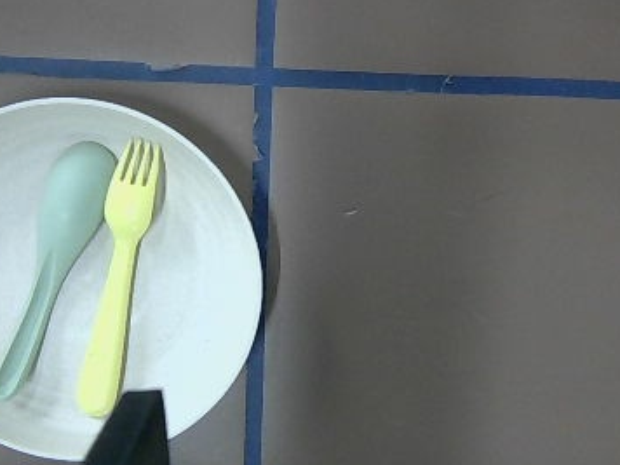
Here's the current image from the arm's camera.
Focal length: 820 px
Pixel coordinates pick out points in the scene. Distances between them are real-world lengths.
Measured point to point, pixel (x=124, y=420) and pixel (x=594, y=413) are four hundred nine millimetres apart.
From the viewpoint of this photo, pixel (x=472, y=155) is four hundred fifty millimetres away.
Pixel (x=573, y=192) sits four hundred fifty-four millimetres from the camera.
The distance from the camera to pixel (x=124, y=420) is one hundred thirty-two millimetres.
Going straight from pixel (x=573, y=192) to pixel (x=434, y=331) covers one hundred thirteen millimetres.
